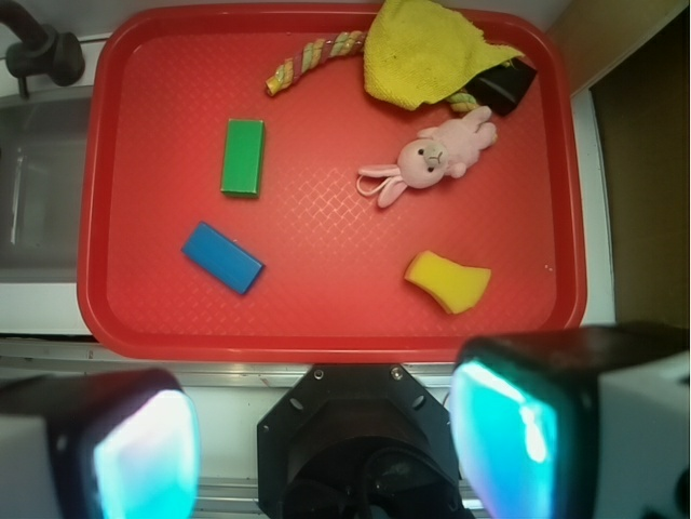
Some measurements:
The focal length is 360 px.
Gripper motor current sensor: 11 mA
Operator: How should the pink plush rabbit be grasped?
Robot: Gently, around its body.
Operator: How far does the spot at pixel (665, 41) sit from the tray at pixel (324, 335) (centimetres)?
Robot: 33.6cm
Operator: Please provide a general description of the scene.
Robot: A red tray holds a green block, a blue block, a yellow piece with curved sides, and a pink plush rabbit. Near the top of the tray, a yellow cloth lies over a multicoloured rope beside a black object. Part of a grey sink and a dark tap is visible on the left.
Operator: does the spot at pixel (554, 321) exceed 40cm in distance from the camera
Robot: no
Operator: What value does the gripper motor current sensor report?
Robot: 11 mA
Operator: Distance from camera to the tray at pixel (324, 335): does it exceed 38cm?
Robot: no
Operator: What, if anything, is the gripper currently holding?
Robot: Nothing.
